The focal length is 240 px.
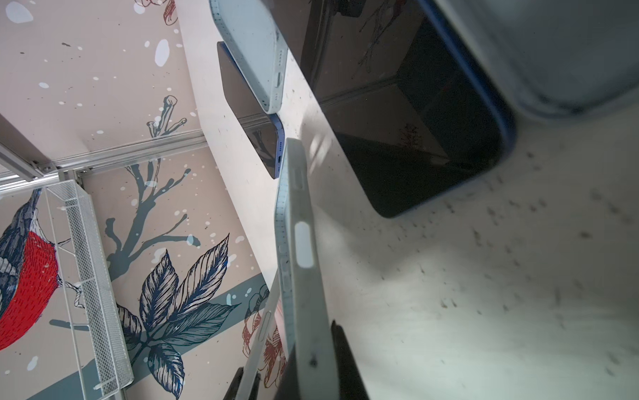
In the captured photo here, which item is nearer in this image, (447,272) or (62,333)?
(447,272)

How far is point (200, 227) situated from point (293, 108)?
2.070 feet

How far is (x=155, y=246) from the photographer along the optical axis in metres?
0.653

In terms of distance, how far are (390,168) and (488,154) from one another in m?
0.042

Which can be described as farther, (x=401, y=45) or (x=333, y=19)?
(x=333, y=19)

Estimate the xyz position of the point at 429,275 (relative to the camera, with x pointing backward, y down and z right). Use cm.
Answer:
(-11.9, 3.6, 5.6)

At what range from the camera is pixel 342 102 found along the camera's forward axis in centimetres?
12.2

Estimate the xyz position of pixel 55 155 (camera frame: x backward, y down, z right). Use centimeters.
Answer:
(-62.1, -10.7, -68.6)

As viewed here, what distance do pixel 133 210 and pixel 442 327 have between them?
805 millimetres

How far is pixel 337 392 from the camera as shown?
0.063 metres

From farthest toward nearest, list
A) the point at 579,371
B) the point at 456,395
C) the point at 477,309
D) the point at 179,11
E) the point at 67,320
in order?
the point at 67,320
the point at 179,11
the point at 456,395
the point at 477,309
the point at 579,371

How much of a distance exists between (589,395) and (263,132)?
0.815 feet

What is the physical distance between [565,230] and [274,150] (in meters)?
0.207

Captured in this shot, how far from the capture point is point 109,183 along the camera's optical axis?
0.679 metres

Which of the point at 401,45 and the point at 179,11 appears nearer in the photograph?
the point at 401,45

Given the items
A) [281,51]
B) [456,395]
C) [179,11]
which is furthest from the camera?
[179,11]

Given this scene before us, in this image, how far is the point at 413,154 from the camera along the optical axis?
0.097 metres

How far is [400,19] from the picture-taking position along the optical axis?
8.3 cm

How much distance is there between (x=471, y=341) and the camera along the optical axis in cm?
11.0

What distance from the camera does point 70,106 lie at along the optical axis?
21.58 inches

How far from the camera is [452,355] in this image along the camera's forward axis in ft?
0.403

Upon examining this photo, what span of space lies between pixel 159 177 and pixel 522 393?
33.83 inches

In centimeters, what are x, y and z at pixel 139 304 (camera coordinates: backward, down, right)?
(-59.5, 24.4, -45.1)
